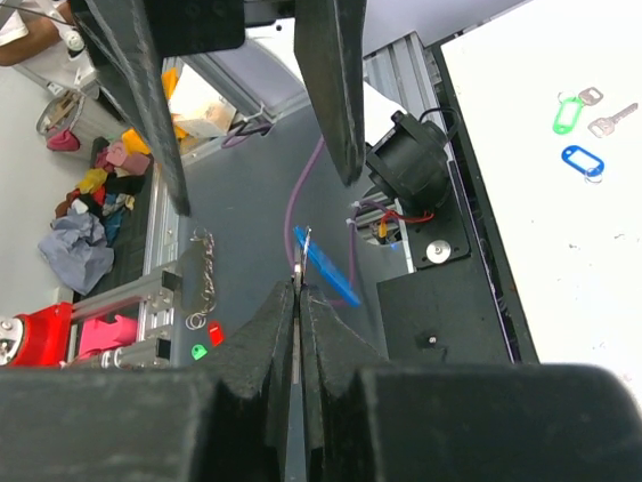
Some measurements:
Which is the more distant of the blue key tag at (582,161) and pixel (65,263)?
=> The farther one is pixel (65,263).
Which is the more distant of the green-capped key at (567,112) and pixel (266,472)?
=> The farther one is the green-capped key at (567,112).
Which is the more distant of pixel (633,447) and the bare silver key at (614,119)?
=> The farther one is the bare silver key at (614,119).
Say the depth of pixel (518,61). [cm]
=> About 60.1 cm from the camera.
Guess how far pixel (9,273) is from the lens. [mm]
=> It's roughly 2080 mm from the lens.
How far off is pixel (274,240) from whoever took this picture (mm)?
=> About 699 mm from the camera.
